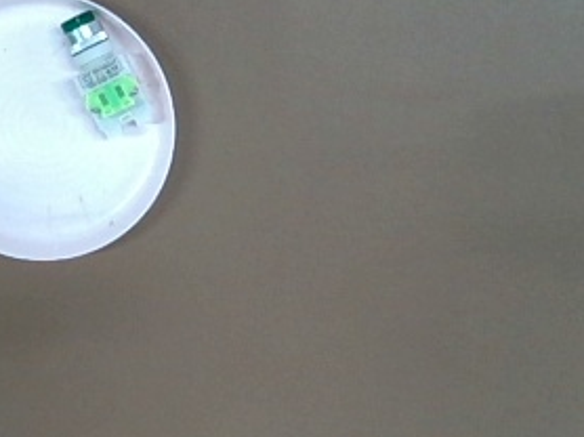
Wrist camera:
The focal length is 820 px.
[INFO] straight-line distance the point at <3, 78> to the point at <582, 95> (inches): 15.5
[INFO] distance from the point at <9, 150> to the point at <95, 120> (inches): 2.5
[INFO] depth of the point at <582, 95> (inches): 23.0
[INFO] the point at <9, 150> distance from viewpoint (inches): 21.3
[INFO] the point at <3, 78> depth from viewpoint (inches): 20.8
